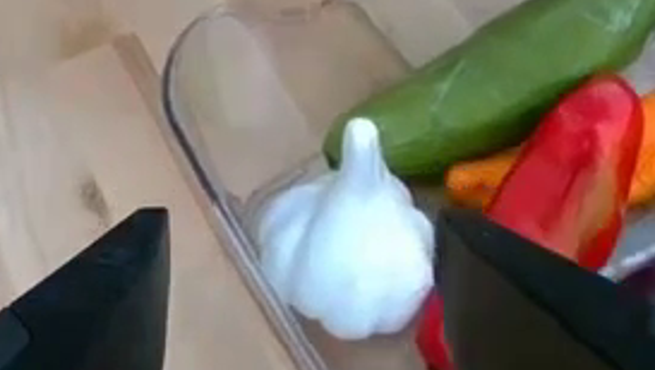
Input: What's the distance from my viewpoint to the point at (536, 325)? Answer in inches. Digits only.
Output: 3.4
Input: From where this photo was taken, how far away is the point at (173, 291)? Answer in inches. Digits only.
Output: 11.5
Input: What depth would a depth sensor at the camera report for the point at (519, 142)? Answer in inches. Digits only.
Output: 11.7
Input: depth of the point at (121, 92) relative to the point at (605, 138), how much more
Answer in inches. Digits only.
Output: 2.4
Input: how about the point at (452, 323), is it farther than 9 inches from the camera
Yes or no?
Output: no
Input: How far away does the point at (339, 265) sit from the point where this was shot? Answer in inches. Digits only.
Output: 10.0
